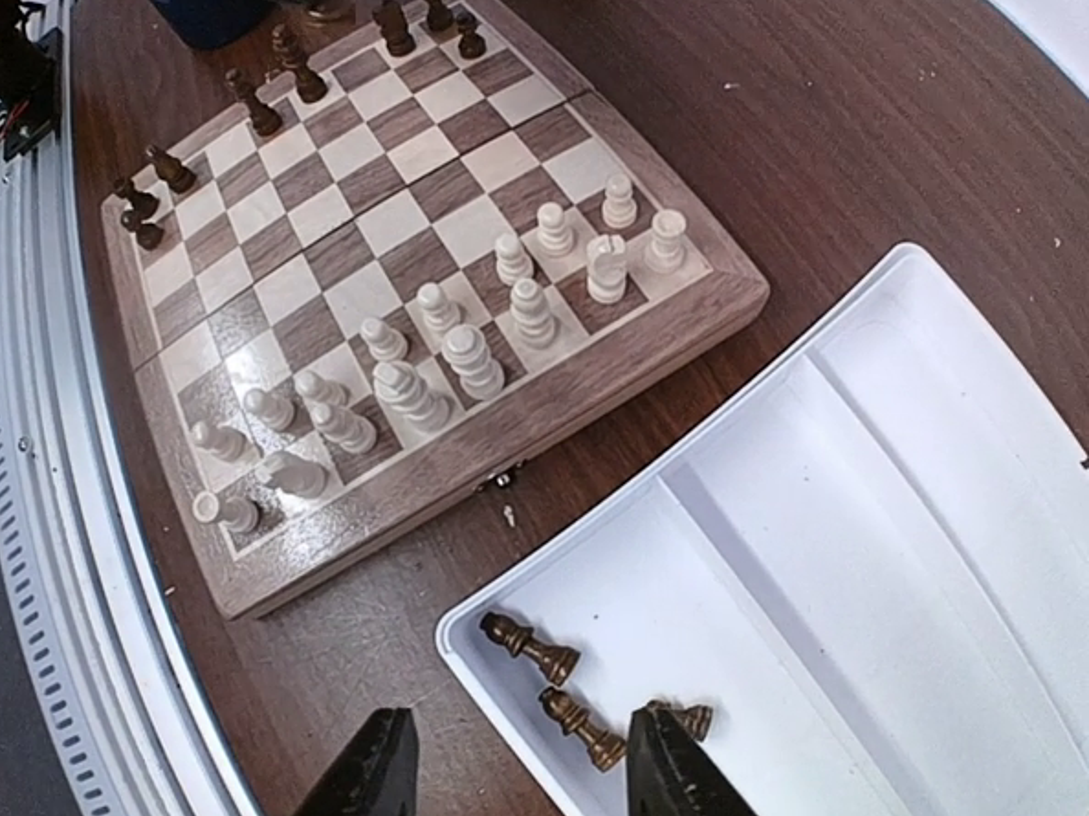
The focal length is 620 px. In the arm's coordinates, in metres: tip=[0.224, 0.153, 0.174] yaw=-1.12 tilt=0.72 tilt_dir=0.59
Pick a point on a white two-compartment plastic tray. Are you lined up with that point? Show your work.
White two-compartment plastic tray: pixel (941, 582)
Where the gripper would land, going straight down: (567, 657)
Offset right in the image ~ 0.173 m
Offset up in the image ~ 0.015 m
Image right, in the arm's axes = (cos(yaw), sin(yaw)) = (cos(-1.12), sin(-1.12)) = (0.436, -0.900)
Image up, in the arm's axes = (-sin(yaw), cos(yaw)) = (0.900, 0.436)
Move = offset right * image right + offset up * image up = 0.173 * (0.436, -0.900) + 0.015 * (0.900, 0.436) = (0.089, -0.149) m
Target = tip + move = (0.224, 0.153) + (0.089, -0.149) = (0.313, 0.004) m
Distance to move = sqrt(0.089**2 + (-0.149)**2) = 0.174 m
Lined up (within 0.02 m)? 0.174 >= 0.02, so no
